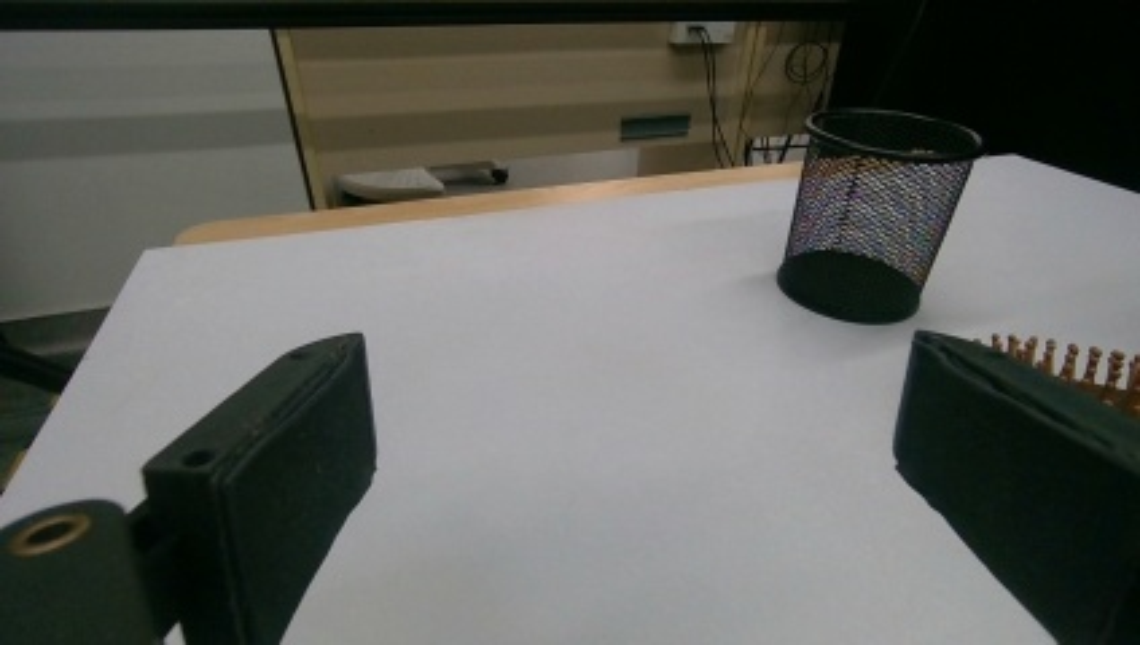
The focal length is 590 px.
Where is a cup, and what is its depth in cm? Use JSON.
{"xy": [888, 162], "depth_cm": 28.2}
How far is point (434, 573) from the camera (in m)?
0.192
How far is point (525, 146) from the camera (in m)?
1.531
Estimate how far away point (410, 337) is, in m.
0.307
